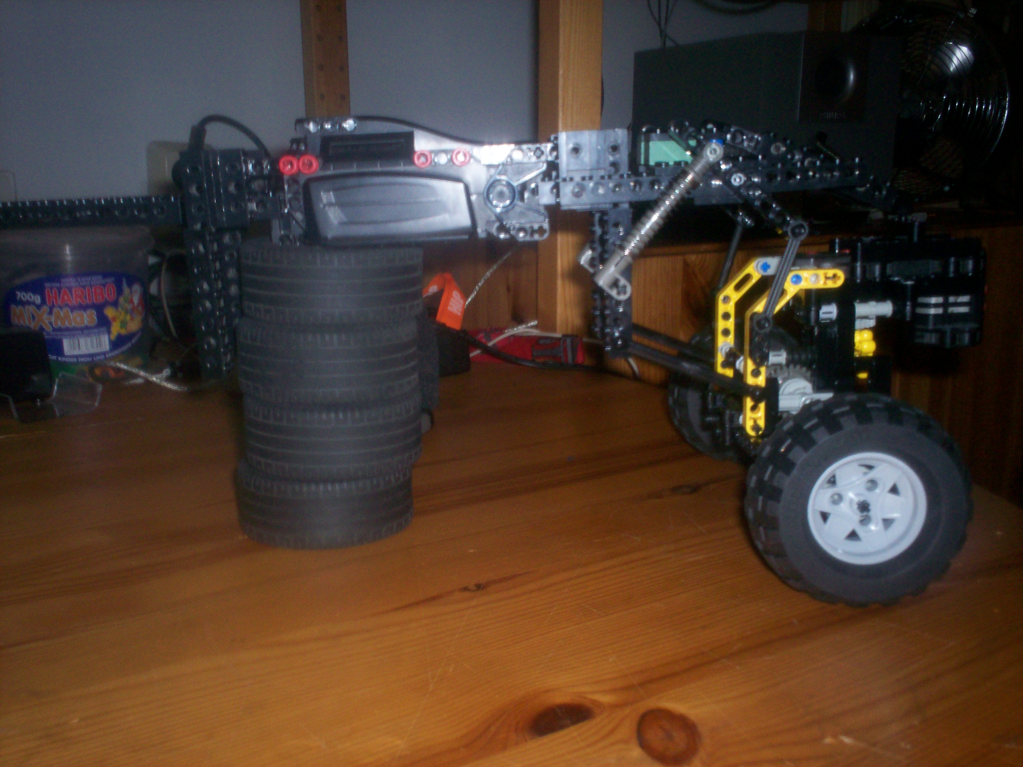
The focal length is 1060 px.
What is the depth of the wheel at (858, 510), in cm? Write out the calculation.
Endpoints: (743, 497), (970, 497)
Real span ≈ 8.8 cm
Span in pixels = 970 - 743 = 227 px
Distance from the camera = focal length · real span / span in pixels = 1060 · 8.8 / 227 = 41.1 cm
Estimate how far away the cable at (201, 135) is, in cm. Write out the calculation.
Endpoints: (188, 144), (270, 153)
Real span ≈ 3.6 cm
Span in pixels = √((270 - 188)² + (153 - 144)²) = 82 px
Distance from the camera = focal length · real span / span in pixels = 1060 · 3.6 / 82 = 46.5 cm
